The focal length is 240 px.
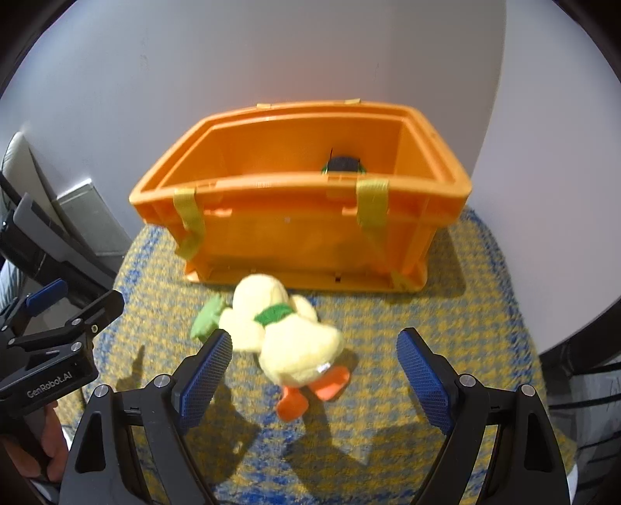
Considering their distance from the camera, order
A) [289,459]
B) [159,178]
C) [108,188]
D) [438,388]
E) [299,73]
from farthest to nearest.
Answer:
[108,188] > [299,73] > [159,178] > [289,459] > [438,388]

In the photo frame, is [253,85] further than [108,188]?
No

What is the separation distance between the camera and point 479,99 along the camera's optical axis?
0.816 feet

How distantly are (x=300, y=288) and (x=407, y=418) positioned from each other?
0.17 metres

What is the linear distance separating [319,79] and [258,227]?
271mm

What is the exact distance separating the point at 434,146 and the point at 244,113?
0.24m

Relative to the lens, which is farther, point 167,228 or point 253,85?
point 253,85

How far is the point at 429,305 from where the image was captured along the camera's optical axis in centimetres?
22.7

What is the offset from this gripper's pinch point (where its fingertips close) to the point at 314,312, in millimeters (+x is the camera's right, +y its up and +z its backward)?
(8, -20, -103)

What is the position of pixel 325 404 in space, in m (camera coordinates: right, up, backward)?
(0.017, -0.132, -0.180)

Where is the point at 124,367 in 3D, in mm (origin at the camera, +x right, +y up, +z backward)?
(-226, -138, -204)

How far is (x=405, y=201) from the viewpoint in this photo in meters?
0.15

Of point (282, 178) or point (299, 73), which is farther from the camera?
point (299, 73)

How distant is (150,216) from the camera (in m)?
0.18

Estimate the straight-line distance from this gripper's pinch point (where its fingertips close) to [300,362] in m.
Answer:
0.06

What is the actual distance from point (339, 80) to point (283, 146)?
5.78 inches

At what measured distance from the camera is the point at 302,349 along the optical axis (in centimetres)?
17.2

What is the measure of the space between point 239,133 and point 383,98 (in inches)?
9.15

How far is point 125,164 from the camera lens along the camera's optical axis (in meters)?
0.42

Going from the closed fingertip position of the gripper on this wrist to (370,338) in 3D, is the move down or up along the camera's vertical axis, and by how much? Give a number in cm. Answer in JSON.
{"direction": "down", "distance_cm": 4.4}

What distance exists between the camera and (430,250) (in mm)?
273

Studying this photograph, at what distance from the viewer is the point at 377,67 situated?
263mm

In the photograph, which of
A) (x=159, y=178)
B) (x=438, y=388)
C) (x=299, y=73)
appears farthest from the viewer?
(x=299, y=73)

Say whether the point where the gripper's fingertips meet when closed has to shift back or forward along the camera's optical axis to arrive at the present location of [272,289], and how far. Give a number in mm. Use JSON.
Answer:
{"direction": "forward", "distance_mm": 83}

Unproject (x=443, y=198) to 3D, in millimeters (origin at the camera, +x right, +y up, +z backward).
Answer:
(95, 40, -140)

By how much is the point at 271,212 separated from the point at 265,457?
8.37 inches

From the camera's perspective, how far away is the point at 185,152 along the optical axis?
0.24m
